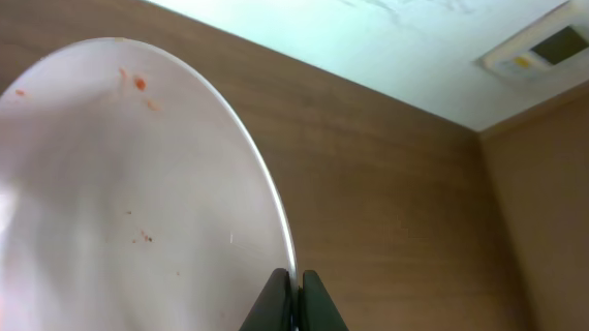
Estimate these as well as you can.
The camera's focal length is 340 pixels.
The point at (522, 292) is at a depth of 60 cm.
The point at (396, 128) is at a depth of 58 cm.
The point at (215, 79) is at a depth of 40 cm.
